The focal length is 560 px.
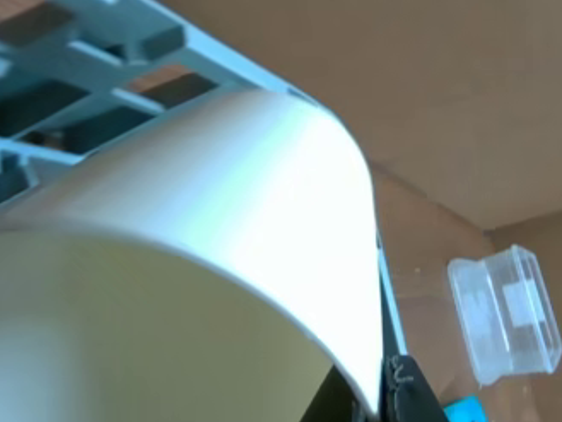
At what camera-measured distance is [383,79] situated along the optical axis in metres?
0.453

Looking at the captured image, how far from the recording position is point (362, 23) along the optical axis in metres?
0.369

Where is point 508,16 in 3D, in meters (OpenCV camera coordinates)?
(0.163, -0.141, 0.373)

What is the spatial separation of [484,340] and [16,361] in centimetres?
78.8

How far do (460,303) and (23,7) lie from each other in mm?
682

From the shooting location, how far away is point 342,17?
36.1 centimetres

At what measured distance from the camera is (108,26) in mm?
168

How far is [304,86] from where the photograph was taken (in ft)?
1.478

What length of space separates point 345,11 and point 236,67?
0.593ft

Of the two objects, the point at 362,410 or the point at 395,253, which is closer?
the point at 362,410

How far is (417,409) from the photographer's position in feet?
0.233

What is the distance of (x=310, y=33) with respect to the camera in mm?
376

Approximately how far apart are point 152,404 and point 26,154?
129 mm

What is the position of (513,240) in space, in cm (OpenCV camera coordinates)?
(56.1, 7.2, 128.1)

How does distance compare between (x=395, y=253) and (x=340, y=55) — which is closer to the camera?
(x=340, y=55)

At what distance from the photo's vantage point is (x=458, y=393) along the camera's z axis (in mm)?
662

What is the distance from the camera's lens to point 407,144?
2.003 feet

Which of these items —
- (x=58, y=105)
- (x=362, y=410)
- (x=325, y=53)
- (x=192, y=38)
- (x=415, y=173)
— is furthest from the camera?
(x=415, y=173)

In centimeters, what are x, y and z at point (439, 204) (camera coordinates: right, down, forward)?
(26.2, -1.1, 88.9)

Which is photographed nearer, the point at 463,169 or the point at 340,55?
the point at 340,55

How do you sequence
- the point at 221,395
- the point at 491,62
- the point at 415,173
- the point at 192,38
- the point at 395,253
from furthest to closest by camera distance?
the point at 415,173 > the point at 395,253 > the point at 491,62 > the point at 192,38 > the point at 221,395

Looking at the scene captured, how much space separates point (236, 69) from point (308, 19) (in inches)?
6.98
